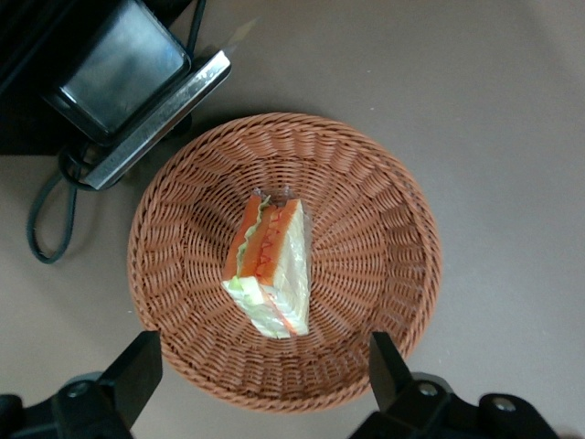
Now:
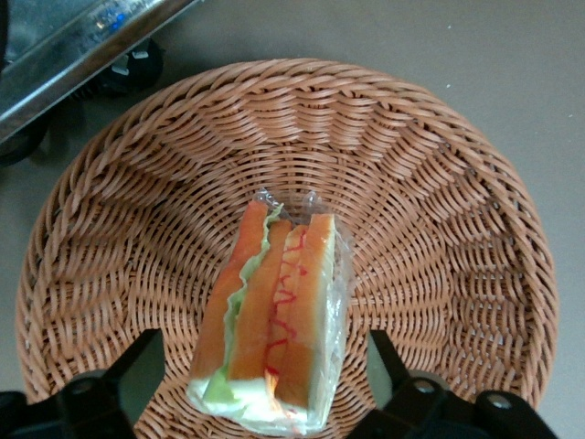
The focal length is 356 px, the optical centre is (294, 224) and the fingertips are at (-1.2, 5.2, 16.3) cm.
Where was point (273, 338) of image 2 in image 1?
[260, 261]
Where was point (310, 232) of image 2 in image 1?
[284, 211]
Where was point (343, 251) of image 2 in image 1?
[305, 220]
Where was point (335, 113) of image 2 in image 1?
[295, 139]
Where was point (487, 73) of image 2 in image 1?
[397, 98]
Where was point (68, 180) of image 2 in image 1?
[149, 193]
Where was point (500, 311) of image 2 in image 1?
[411, 250]
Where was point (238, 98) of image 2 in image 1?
[236, 138]
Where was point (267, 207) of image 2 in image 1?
[260, 198]
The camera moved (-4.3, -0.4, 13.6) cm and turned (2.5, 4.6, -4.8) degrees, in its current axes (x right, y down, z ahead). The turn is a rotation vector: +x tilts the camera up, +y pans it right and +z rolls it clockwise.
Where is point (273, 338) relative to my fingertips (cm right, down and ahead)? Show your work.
Same point in image 1: (260, 261)
Lens distortion: small
Without the rotation = (260, 261) rotated by (-2.5, -4.6, 4.8) degrees = (227, 273)
Disparity in y = 273 - 338 = -65 px
Pixels from centre = 273 - 224 = 49 px
Depth = (focal length × move down - pixels from centre × move ahead) / disparity = (356 × (-0.4) - 49 × 13.6) / (-65) = (-142.4 - 666.4) / (-65) = -808.8 / (-65) = 12.4 cm
Right of the camera = (x - centre x) × depth / focal length = (273 - 294) × 12.4 / 356 = -0.7 cm
Down from the camera = (y - centre y) × depth / focal length = (338 - 224) × 12.4 / 356 = 4.0 cm
Offset = (right, down, depth) - fingertips = (-0.7, 4.0, 12.4) - (-1.2, 5.2, 16.3) = (0.5, -1.2, -3.9) cm
Between the fingers? no
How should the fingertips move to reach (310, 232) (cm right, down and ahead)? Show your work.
Same point in image 1: (284, 211)
Lens distortion: small
Without the rotation = (284, 211) rotated by (-2.5, -4.6, 4.8) degrees = (256, 225)
Disparity in x = 256 - 310 = -54 px
Pixels from centre = 256 - 294 = -38 px
Depth = (focal length × move right - pixels from centre × move ahead) / disparity = (356 × (-4.3) - (-38) × 13.6) / (-54) = (-1530.8 - (-516.8)) / (-54) = -1014 / (-54) = 18.8 cm
Right of the camera = (x - centre x) × depth / focal length = (310 - 294) × 18.8 / 356 = 0.8 cm
Down from the camera = (y - centre y) × depth / focal length = (232 - 224) × 18.8 / 356 = 0.4 cm
Offset = (right, down, depth) - fingertips = (0.8, 0.4, 18.8) - (-1.2, 5.2, 16.3) = (2.0, -4.8, 2.5) cm
Between the fingers? no
